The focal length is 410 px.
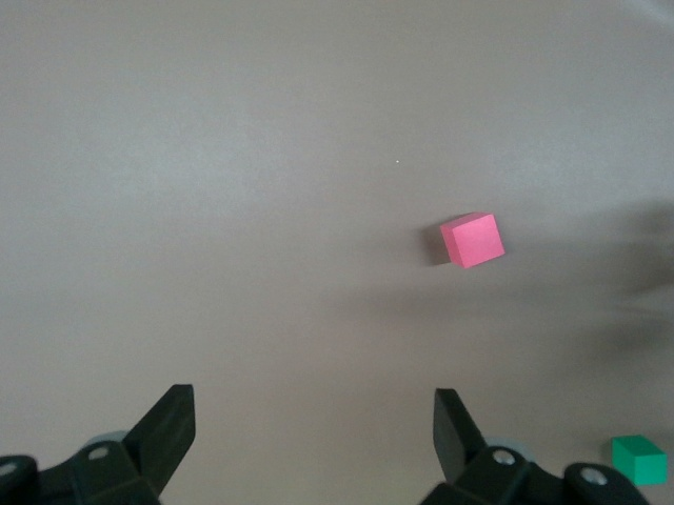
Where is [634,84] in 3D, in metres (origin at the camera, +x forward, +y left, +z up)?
(0.590, -0.429, 0.252)

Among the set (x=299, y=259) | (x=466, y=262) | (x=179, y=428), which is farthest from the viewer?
(x=299, y=259)

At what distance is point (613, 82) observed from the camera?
1.932ft

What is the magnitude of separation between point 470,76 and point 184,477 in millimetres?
763

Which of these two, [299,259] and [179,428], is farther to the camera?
[299,259]

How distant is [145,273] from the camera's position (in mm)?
609

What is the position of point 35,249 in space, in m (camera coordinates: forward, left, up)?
(0.599, 0.452, 0.011)

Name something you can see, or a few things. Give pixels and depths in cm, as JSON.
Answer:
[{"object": "green cube", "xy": [639, 460], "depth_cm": 62.0}, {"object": "red cube", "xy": [471, 241], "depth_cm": 55.6}]

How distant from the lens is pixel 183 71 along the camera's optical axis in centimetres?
57.0

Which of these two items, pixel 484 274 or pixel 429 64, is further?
pixel 484 274

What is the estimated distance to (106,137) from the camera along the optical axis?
1.898 ft

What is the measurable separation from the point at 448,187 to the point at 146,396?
56.5cm

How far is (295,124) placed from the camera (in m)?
0.58

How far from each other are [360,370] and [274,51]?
490mm

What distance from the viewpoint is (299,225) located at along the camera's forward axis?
0.61m

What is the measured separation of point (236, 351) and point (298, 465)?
0.710 ft

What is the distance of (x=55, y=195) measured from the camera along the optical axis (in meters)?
0.59

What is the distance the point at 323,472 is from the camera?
0.66 metres
